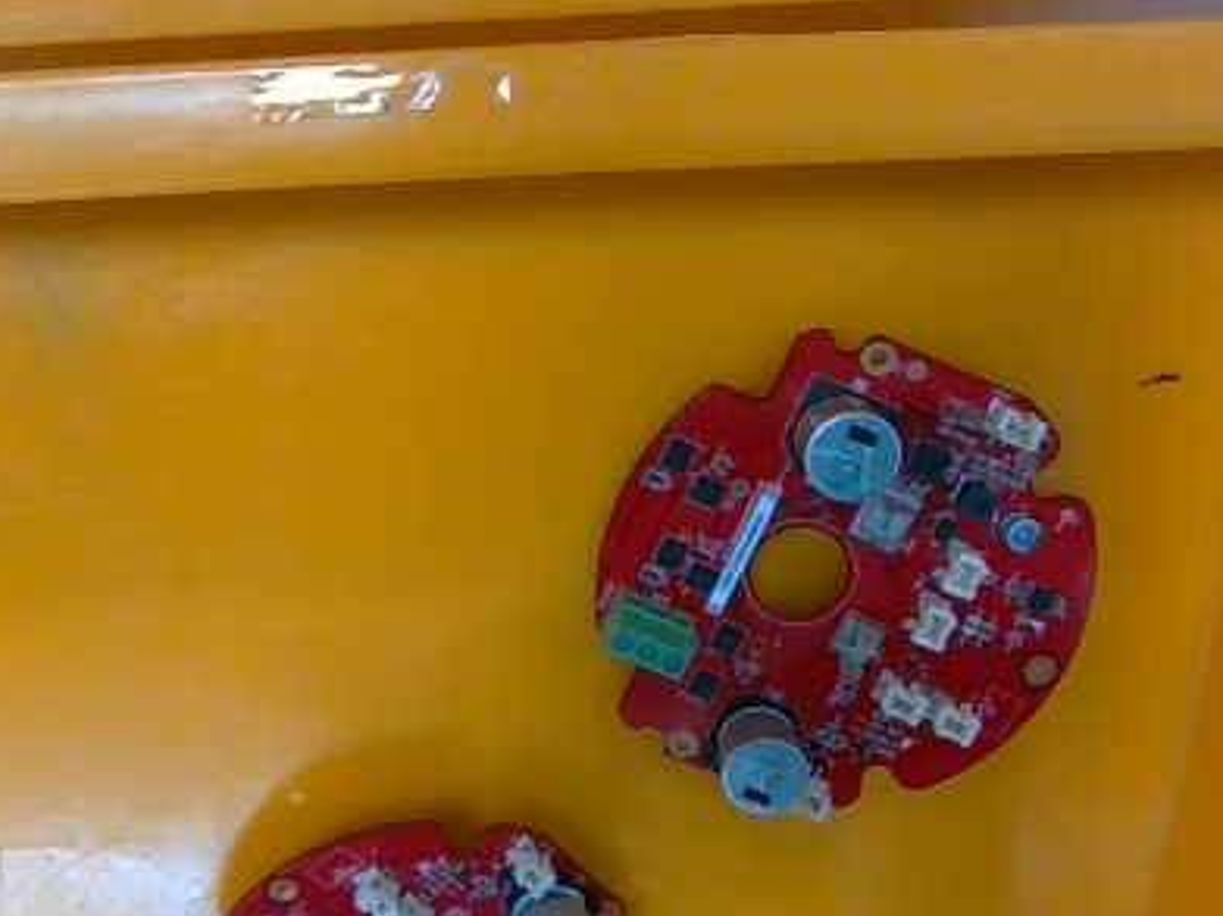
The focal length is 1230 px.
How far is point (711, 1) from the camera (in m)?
0.143
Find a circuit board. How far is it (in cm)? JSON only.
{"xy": [955, 604], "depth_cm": 22.9}
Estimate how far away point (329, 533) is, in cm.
23.5
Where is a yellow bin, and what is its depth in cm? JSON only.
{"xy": [195, 292], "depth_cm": 21.7}
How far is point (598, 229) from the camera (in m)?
0.215
